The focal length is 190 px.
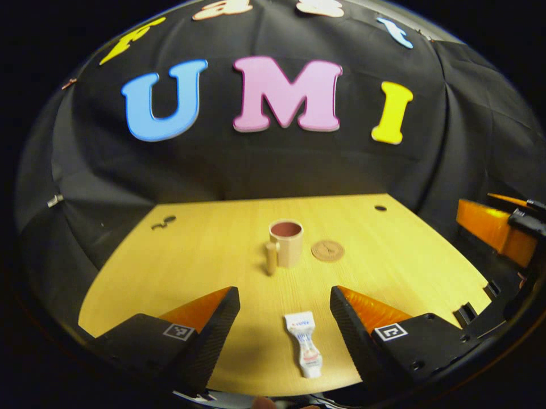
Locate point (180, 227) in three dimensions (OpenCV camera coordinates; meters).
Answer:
(-0.322, 0.088, 0.570)

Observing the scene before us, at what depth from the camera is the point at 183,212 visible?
2.179 feet

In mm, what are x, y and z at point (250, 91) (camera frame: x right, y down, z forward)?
(-77, -400, 461)

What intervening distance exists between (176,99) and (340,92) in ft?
1.76

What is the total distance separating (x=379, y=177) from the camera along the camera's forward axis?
679 millimetres

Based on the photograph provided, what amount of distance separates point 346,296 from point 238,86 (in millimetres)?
625

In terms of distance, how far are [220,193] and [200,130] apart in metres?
0.29

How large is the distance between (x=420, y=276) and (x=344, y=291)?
15.06 inches

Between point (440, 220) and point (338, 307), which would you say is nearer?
point (338, 307)

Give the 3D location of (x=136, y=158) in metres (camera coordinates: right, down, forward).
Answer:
(-0.541, -0.209, 0.548)

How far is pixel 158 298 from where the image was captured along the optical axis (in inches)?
11.61

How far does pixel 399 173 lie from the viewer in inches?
26.10

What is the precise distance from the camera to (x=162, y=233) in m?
0.54

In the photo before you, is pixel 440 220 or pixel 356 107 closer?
pixel 356 107

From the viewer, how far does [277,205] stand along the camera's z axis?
2.302 feet

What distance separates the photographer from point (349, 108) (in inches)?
19.86

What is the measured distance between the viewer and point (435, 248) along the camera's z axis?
1.264 ft

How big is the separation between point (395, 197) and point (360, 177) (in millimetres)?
255

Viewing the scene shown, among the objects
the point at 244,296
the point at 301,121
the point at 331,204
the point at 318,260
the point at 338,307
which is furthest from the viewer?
the point at 331,204

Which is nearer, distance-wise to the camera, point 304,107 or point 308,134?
point 304,107

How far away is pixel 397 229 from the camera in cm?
50.3

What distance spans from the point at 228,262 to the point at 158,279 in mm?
194

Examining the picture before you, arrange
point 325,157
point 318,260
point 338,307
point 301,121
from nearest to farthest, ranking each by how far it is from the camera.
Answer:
point 338,307, point 318,260, point 301,121, point 325,157
